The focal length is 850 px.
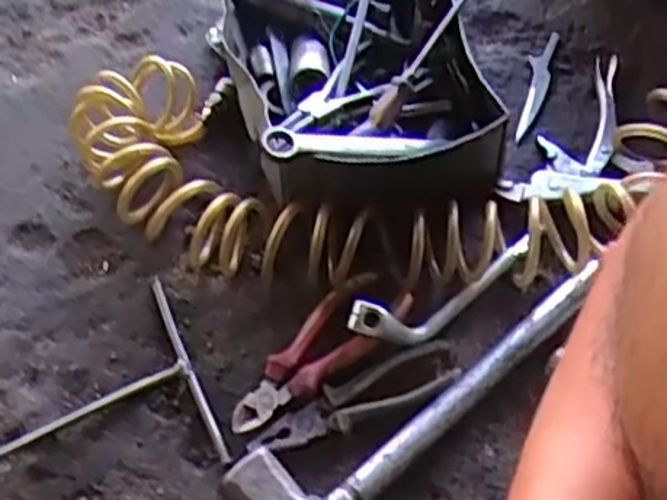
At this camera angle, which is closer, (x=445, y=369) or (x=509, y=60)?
(x=445, y=369)

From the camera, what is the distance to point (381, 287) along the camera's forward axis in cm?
71.8

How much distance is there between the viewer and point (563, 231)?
2.471 ft

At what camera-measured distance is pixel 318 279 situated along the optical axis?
2.343ft

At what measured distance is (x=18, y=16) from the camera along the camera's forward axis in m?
0.890

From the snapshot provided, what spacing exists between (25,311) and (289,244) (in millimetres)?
235

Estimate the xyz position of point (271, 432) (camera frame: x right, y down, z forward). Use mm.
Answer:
(-48, 140, 652)

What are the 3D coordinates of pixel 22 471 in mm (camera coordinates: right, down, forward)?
(-243, 173, 660)

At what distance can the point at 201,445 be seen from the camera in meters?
0.661

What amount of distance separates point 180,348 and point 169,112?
9.42 inches

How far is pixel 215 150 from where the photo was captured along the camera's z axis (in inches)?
30.86

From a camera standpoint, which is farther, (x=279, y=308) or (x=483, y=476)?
(x=279, y=308)

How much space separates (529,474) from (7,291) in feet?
1.763

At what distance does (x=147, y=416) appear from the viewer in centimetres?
67.3

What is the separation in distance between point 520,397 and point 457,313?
0.086m

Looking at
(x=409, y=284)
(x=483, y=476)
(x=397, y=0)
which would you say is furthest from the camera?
(x=397, y=0)

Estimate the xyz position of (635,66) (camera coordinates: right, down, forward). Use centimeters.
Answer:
(30.7, -18.7, 87.9)

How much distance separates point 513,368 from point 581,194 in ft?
0.576

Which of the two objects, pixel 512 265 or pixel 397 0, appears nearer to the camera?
pixel 512 265

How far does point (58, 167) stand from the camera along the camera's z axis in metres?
0.794

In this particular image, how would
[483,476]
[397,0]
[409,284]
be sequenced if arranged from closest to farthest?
[483,476] < [409,284] < [397,0]

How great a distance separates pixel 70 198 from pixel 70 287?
95 mm

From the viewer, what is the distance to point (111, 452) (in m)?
0.665
